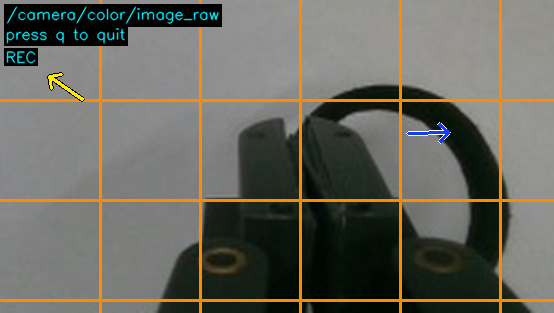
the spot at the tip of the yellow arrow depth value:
13.4 centimeters
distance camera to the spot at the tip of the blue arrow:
14.0 centimeters
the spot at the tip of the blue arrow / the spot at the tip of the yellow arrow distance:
9.5 centimeters
